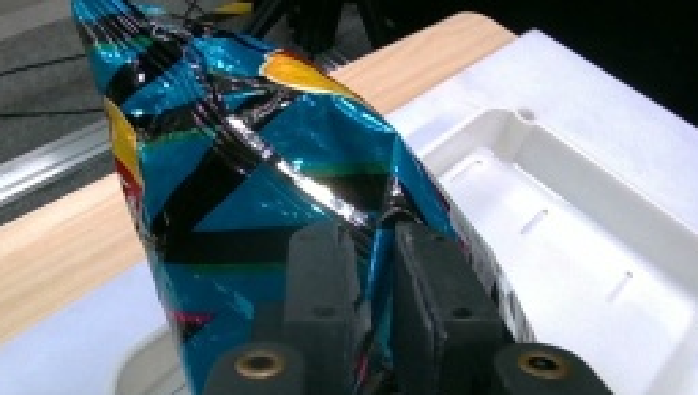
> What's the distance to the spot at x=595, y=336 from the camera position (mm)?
It's about 338 millimeters away.
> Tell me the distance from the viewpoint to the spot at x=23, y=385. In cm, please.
24.3 centimeters, roughly.
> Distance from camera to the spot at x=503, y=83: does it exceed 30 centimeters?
yes
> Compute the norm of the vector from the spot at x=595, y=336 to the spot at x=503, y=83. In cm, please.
23.0 centimeters
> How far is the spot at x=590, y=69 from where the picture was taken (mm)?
Approximately 538 millimeters.
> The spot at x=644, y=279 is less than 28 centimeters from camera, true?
no
